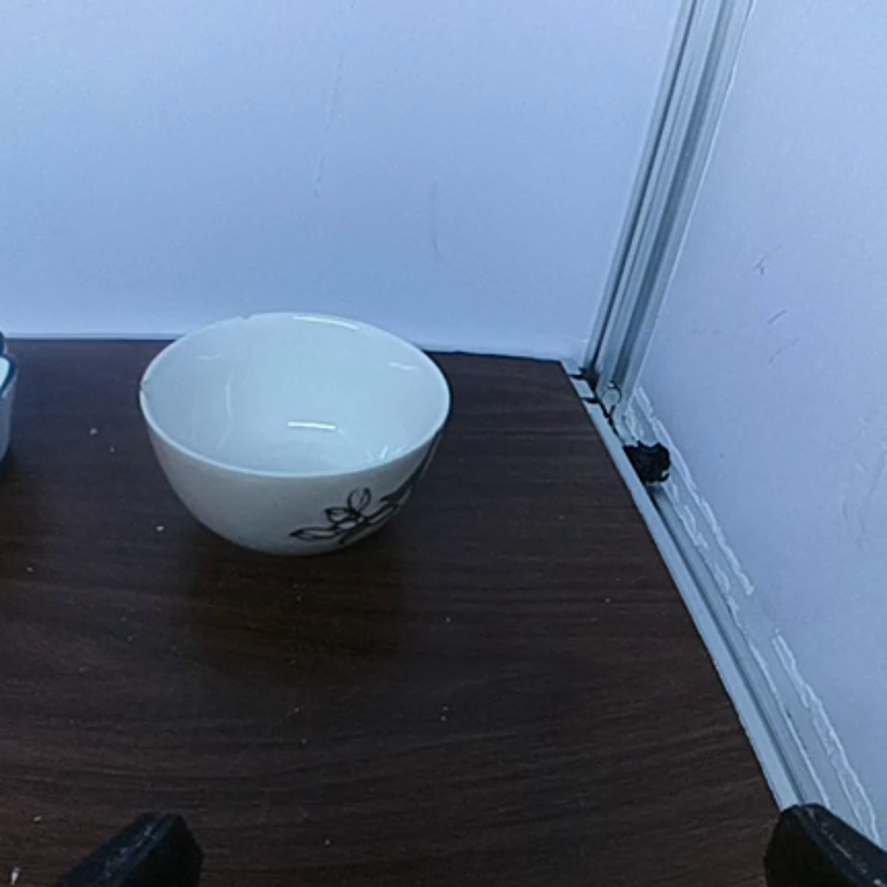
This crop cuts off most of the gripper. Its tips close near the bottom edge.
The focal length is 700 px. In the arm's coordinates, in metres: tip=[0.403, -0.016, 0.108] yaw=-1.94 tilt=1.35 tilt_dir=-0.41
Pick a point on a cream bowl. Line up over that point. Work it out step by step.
Cream bowl: pixel (295, 422)
Going straight down, the gripper lands: below the image
Error right in the image: about -0.070 m
Error up in the image: about 0.219 m
Image right, in the arm's axes = (cos(yaw), sin(yaw)) = (cos(-1.94), sin(-1.94)) = (-0.361, -0.933)
Image up, in the arm's axes = (-sin(yaw), cos(yaw)) = (0.933, -0.361)
Move = error right * image right + error up * image up = -0.070 * (-0.361, -0.933) + 0.219 * (0.933, -0.361) = (0.230, -0.014) m
Target = tip + move = (0.403, -0.016) + (0.230, -0.014) = (0.633, -0.030) m
Distance to move = sqrt(0.230^2 + (-0.014)^2) = 0.230 m
Lined up to begin with (within 0.02 m)? 0.230 >= 0.02, so no
